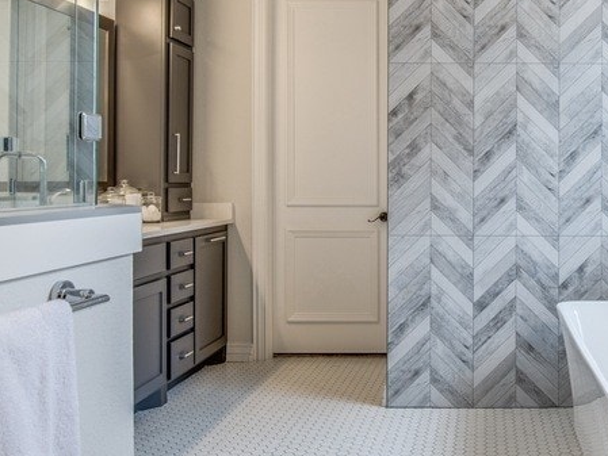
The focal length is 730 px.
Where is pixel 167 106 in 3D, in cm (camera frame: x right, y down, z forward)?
(-70, -68, 427)

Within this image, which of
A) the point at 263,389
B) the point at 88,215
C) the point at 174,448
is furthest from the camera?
the point at 263,389

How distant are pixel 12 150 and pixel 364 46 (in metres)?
3.34

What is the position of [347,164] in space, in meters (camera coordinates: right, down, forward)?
(0.29, -0.40, 4.57)

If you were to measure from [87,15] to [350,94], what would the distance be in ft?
9.85

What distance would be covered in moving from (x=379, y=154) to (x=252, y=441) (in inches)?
75.9

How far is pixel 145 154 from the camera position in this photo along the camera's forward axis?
426cm

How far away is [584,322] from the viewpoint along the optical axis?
2957mm

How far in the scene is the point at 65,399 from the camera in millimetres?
1142

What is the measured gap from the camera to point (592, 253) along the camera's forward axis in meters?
3.34

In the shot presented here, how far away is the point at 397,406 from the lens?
361 cm

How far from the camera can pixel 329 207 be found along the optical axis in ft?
15.2

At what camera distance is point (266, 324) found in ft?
15.4

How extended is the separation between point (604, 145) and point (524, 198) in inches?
18.3

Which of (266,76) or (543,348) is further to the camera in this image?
(266,76)

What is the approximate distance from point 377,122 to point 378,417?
1836 millimetres

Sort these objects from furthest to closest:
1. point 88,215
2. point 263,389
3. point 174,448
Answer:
point 263,389
point 174,448
point 88,215

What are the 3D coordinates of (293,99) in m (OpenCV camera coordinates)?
(-0.03, -0.79, 4.60)

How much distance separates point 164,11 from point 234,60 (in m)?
0.53

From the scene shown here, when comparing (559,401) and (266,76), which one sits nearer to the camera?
(559,401)

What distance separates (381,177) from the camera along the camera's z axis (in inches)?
178

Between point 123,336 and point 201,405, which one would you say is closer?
point 123,336

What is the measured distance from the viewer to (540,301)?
3415mm
